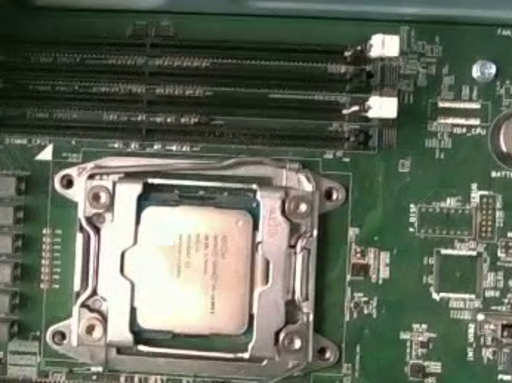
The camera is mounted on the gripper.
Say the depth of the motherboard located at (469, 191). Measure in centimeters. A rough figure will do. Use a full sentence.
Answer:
The z-distance from the camera to the motherboard located at (469, 191) is 21 cm.
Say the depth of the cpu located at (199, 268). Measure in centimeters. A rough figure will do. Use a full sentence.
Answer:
The z-distance from the camera to the cpu located at (199, 268) is 20 cm.
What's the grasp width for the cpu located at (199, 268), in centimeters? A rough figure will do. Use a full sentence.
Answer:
Side to side, the width of the cpu located at (199, 268) is about 4 cm.
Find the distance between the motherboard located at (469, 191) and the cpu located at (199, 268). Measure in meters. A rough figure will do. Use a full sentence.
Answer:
The straight-line distance between the motherboard located at (469, 191) and the cpu located at (199, 268) is 0.10 m.
